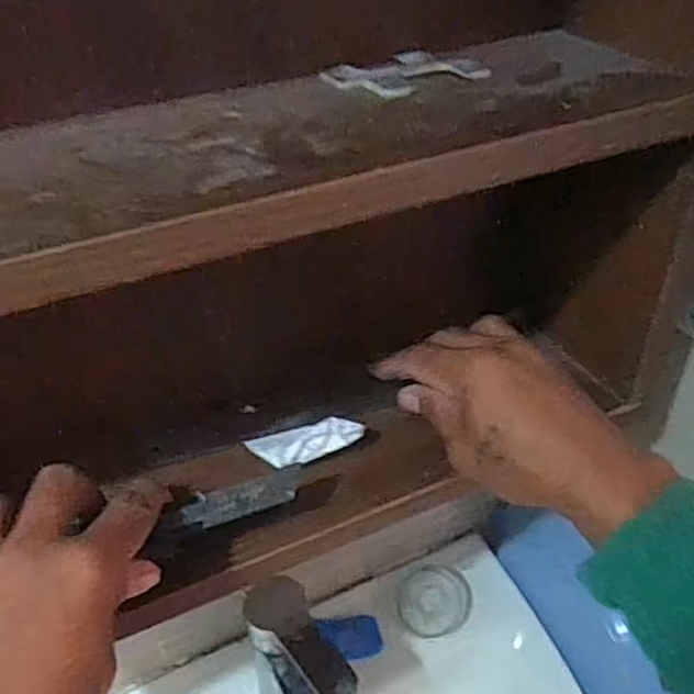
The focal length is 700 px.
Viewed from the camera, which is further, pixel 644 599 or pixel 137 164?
pixel 644 599

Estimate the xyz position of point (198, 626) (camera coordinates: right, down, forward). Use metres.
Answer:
(-0.140, 0.262, 0.658)

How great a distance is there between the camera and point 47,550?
28.1cm

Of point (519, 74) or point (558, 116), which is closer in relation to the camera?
point (558, 116)

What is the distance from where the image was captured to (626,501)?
1.066ft

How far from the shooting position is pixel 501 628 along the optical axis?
2.263 ft

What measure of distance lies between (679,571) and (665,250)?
0.583 ft

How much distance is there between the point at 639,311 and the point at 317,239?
20.7 cm

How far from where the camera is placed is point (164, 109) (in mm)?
333

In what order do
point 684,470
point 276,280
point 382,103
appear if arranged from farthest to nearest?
point 684,470
point 276,280
point 382,103

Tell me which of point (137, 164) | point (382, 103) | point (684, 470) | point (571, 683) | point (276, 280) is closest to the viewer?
point (137, 164)

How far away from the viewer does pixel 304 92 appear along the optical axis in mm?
345

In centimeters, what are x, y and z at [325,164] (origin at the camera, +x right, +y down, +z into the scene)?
(-0.8, -7.3, 27.8)

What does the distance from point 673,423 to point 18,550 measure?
1.525ft

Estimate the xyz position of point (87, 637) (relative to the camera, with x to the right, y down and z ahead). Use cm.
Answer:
(-10.1, 11.2, 27.2)

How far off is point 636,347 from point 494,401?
0.409 feet

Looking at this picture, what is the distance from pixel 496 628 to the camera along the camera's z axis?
0.692m

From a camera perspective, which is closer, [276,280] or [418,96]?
[418,96]

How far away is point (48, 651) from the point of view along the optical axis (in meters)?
0.256

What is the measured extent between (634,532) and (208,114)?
283mm

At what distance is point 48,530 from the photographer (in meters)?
0.290

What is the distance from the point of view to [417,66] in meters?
0.365

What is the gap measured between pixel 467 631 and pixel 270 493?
16.69 inches
